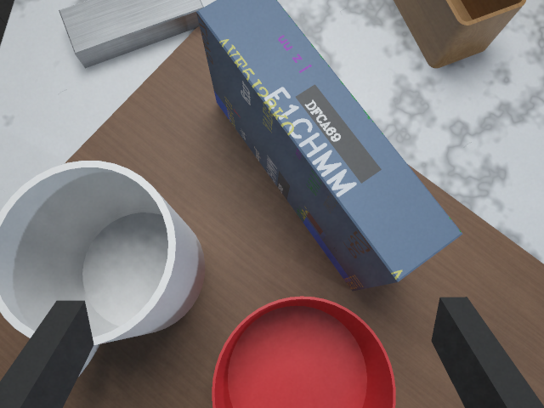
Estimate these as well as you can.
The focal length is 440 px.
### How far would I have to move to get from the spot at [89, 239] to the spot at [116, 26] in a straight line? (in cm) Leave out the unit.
14.1

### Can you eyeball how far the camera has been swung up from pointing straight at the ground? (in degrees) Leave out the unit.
13

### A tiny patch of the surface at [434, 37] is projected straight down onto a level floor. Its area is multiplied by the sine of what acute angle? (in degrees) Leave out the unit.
0

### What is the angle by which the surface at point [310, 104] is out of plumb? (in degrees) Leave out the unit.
90

